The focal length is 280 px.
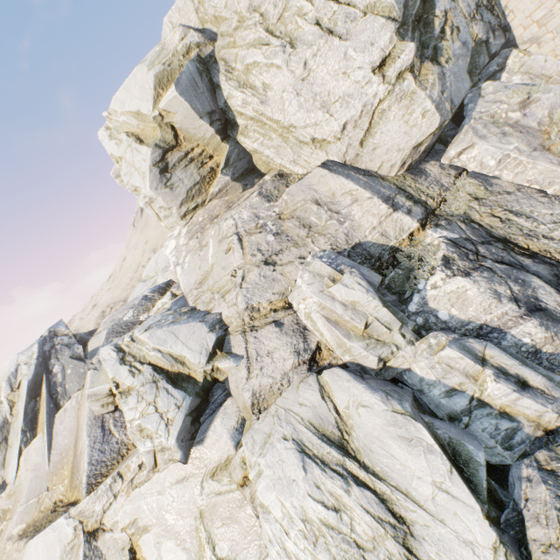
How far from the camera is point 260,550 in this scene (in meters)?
7.01

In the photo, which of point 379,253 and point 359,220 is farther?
point 359,220

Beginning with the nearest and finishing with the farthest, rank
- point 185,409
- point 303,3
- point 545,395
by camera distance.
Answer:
point 545,395 < point 185,409 < point 303,3

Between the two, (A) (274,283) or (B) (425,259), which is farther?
(A) (274,283)

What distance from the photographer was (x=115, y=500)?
879cm

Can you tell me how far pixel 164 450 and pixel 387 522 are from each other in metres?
6.65

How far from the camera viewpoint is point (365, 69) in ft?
36.6

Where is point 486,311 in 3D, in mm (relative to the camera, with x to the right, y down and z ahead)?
(5835, 900, 7895)

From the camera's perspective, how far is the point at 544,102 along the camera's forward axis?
1090cm

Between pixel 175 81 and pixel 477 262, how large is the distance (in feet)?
47.3

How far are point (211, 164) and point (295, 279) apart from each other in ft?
30.7

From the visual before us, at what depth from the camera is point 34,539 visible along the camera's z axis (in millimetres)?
8906

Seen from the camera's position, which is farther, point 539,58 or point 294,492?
point 539,58

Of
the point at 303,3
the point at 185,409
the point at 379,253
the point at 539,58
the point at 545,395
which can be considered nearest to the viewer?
the point at 545,395

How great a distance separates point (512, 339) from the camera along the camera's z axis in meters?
7.43

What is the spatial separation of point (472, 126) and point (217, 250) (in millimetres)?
12033

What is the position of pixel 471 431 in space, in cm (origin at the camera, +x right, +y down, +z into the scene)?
(442, 351, 647)

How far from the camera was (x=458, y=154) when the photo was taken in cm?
1171

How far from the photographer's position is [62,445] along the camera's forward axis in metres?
11.0

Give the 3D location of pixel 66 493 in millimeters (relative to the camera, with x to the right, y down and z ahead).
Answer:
(-7557, 7526, 9891)

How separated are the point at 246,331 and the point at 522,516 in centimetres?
788

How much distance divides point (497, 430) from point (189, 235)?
14731 mm

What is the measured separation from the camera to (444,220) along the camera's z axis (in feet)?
33.7
